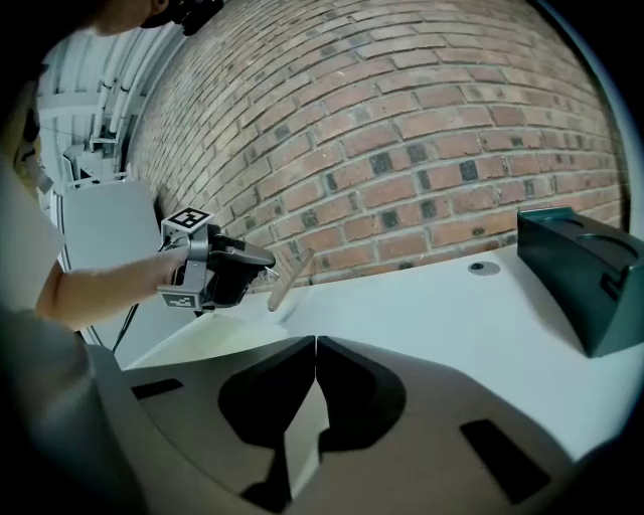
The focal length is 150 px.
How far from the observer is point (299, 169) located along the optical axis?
33.0 centimetres

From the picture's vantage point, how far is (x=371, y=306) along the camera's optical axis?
0.241 meters

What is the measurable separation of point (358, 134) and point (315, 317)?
38.6cm

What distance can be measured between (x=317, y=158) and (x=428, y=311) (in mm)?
364

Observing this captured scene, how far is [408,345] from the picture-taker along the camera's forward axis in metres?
0.144

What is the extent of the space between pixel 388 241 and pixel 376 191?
112 mm

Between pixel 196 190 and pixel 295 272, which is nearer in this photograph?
pixel 295 272

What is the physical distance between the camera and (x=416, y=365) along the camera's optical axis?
0.061 meters

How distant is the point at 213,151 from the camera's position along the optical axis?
1.280 ft

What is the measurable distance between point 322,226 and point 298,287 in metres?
0.195

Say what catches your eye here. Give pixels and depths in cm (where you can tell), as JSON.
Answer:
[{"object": "small round fitting", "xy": [482, 269]}, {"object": "clip", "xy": [290, 279], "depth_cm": 25.1}, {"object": "dark green box", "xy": [581, 279]}]

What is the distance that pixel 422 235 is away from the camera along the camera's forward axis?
28.8 centimetres

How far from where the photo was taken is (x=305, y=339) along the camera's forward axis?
3.92 inches

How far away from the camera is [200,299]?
0.572 feet

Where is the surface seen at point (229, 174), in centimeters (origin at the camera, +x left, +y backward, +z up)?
(27.9, -39.9, 27.0)

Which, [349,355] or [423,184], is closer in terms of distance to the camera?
[349,355]

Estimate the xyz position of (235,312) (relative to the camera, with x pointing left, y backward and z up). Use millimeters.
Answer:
(255, -420, -158)

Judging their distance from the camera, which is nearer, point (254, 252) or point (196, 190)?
point (254, 252)
